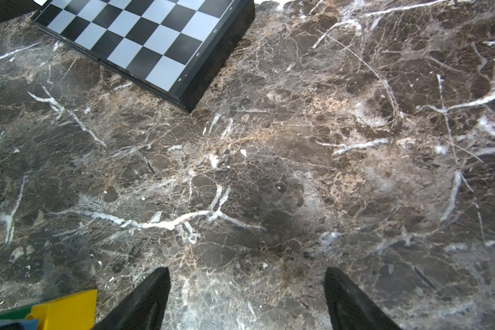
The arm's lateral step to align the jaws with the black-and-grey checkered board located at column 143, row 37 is twelve centimetres to the left.
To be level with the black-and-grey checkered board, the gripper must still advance nineteen centimetres.
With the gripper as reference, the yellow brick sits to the left.
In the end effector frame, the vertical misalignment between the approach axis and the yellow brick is seven centimetres down.
